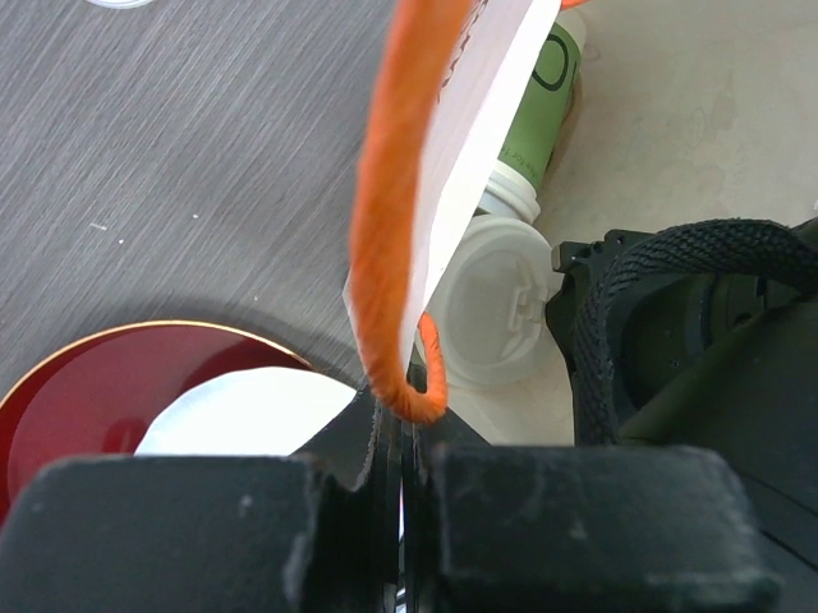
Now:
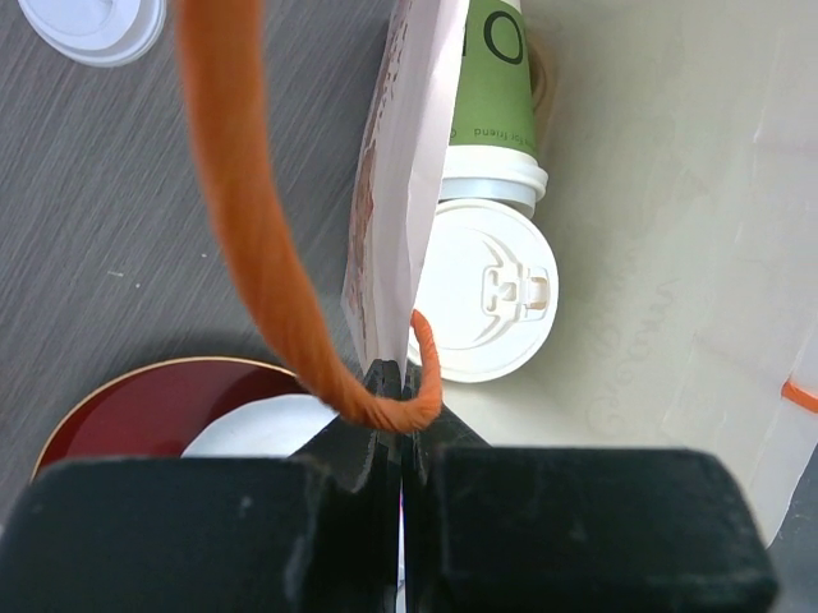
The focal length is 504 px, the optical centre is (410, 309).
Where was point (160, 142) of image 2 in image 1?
[162, 92]
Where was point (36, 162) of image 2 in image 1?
[24, 99]
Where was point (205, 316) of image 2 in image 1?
[189, 279]
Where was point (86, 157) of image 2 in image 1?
[80, 100]
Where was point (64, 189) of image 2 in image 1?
[52, 131]
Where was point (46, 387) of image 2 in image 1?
[7, 342]
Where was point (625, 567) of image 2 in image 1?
on the gripper
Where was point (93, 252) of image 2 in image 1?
[77, 200]
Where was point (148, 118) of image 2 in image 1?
[152, 66]
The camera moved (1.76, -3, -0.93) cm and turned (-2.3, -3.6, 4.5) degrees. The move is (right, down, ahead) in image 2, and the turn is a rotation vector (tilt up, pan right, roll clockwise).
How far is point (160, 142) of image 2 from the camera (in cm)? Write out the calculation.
Match in image 1: (162, 92)
Lens distortion: small
Without the rotation = (162, 92) rotated by (2.3, 3.6, -4.5) degrees = (180, 93)
Disparity in y = 93 − 142 = -49 px
Pixels from centre = 93 − 309 = -216 px
Depth = (focal length × move down − pixels from centre × move ahead) ÷ disparity = (504 × (-3) − (-216) × (-0.93)) ÷ (-49) = (-1512 − 200.88) ÷ (-49) = -1712.88 ÷ (-49) = 35.0 cm
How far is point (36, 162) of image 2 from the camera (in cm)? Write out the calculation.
Match in image 1: (24, 99)
Lens distortion: small
Without the rotation = (24, 99) rotated by (2.3, 3.6, -4.5) degrees = (51, 114)
Disparity in y = 114 − 162 = -48 px
Pixels from centre = 114 − 309 = -195 px
Depth = (focal length × move down − pixels from centre × move ahead) ÷ disparity = (504 × (-3) − (-195) × (-0.93)) ÷ (-48) = (-1512 − 181.35) ÷ (-48) = -1693.35 ÷ (-48) = 35.3 cm
